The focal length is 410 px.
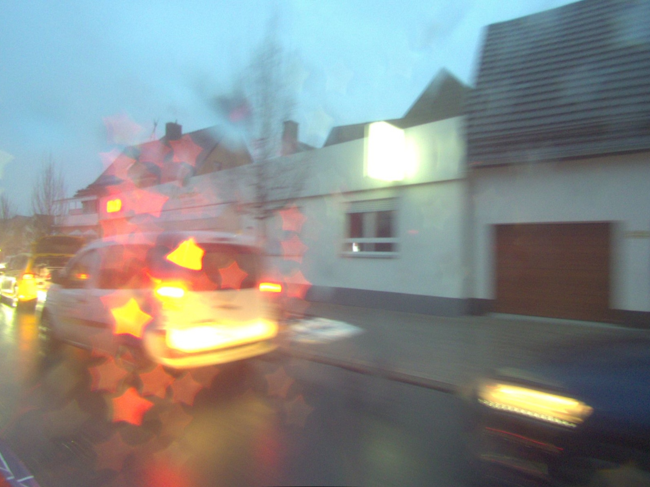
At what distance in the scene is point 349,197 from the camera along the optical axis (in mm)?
11948

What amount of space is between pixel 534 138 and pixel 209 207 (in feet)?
38.0

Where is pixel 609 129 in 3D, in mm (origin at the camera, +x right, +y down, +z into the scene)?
(5792, -2251, 8416)

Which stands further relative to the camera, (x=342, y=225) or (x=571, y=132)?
(x=342, y=225)

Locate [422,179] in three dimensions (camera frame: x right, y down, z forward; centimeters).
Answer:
(245, -155, 1024)

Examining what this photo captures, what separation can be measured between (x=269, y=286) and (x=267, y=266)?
28 cm

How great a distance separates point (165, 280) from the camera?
4.22m

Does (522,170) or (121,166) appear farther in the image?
(121,166)

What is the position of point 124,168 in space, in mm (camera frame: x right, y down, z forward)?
(-16854, -6131, 33660)

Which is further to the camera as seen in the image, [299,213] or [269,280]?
[299,213]

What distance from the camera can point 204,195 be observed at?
56.3 ft

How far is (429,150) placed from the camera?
10.1 m

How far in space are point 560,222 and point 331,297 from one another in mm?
6271

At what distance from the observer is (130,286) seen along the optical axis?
454cm

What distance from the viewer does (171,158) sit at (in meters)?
32.6

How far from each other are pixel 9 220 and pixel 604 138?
1732 inches

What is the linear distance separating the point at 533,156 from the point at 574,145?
765 millimetres

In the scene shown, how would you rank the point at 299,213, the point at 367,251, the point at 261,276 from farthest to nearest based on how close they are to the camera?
the point at 299,213
the point at 367,251
the point at 261,276

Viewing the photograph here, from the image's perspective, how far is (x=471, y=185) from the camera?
32.2 feet

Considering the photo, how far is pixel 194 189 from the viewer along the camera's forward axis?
17725 mm

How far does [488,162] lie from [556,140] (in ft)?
4.65

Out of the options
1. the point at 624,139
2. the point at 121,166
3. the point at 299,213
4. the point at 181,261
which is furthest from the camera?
the point at 121,166

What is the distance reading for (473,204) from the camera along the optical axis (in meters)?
9.81
